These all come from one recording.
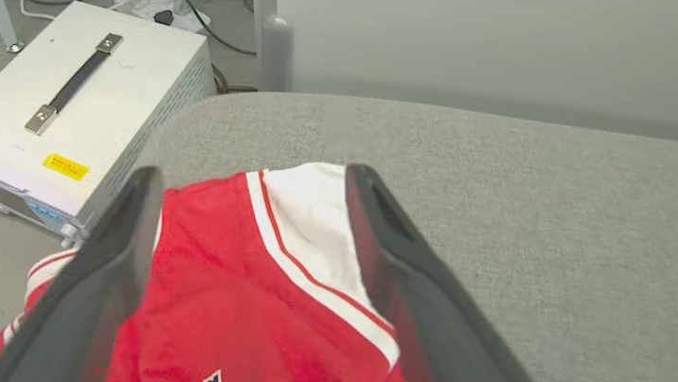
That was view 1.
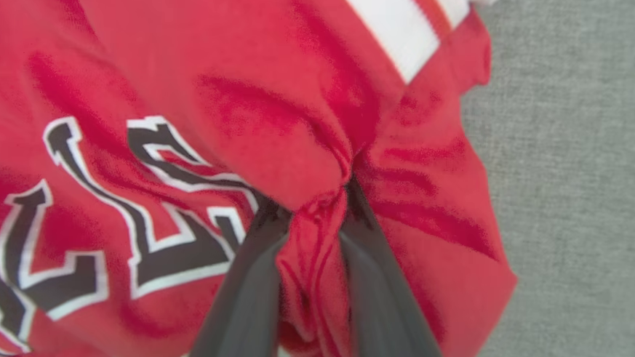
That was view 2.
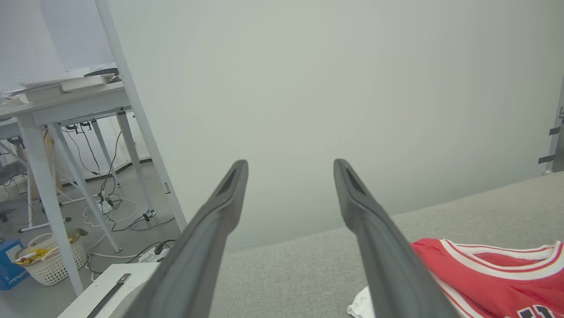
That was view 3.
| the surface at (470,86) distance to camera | 22 inches |
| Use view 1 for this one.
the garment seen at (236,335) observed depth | 9 inches |
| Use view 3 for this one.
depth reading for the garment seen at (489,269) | 10 inches |
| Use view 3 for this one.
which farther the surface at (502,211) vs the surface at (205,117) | the surface at (205,117) |
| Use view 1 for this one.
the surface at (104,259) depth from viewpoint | 3 inches |
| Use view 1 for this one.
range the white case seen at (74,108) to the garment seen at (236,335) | 19 inches |
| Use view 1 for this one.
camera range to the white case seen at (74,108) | 22 inches |
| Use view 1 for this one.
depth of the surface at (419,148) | 13 inches |
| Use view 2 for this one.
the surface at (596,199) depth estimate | 4 inches |
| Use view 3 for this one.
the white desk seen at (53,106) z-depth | 25 inches |
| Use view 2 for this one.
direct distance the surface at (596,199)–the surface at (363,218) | 3 inches |
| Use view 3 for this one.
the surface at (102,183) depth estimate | 89 inches |
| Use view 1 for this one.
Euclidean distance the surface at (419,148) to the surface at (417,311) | 11 inches |
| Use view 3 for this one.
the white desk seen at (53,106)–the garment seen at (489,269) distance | 43 inches |
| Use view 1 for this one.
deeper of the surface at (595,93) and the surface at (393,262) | the surface at (595,93) |
